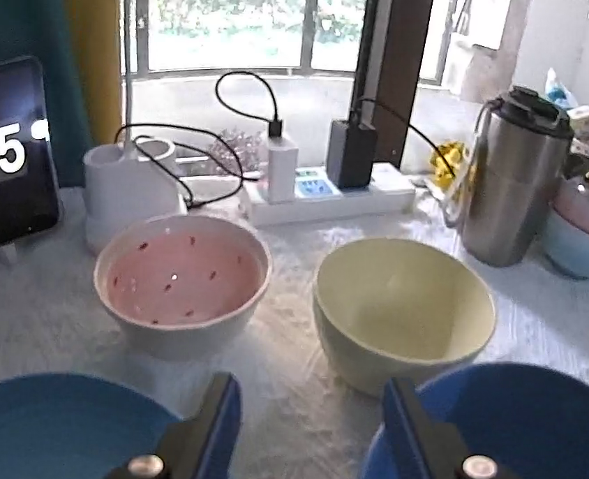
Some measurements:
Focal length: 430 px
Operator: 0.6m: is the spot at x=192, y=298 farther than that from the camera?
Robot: No.
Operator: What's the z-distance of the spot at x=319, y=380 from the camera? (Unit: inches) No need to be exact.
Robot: About 11in.
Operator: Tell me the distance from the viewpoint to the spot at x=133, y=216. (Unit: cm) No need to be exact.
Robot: About 38cm.
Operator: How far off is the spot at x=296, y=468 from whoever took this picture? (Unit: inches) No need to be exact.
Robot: About 9in.
